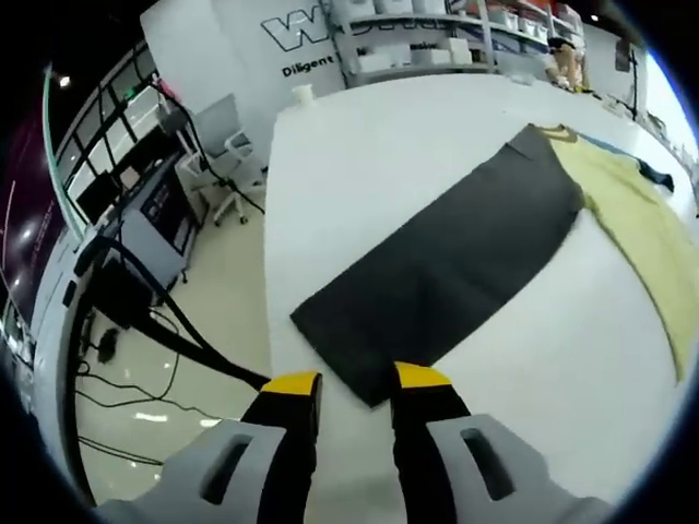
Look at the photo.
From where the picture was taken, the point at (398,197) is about 227mm away.
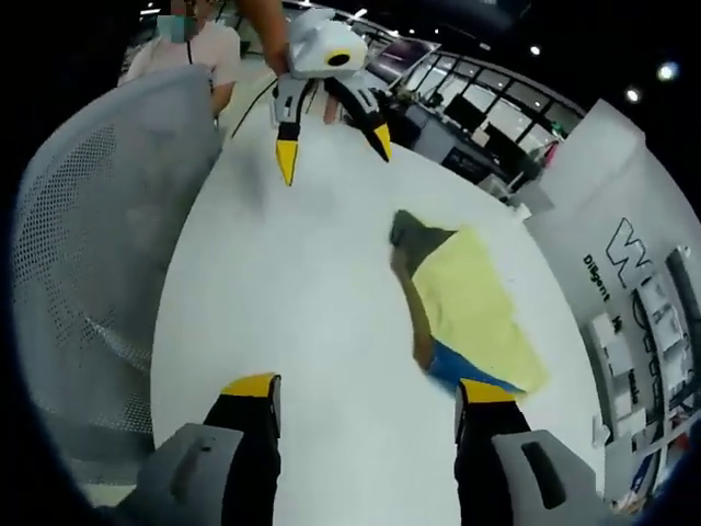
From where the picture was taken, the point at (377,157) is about 497mm away.
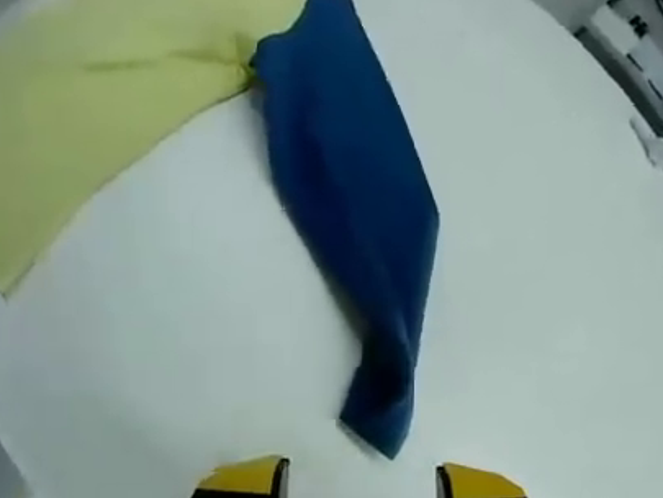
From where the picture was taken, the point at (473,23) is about 398mm away.
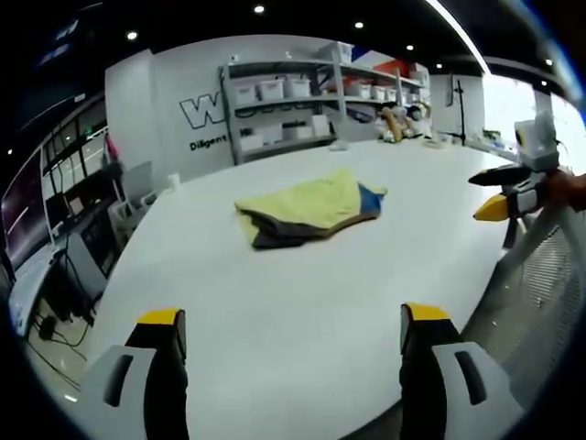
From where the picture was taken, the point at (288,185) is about 606mm away.
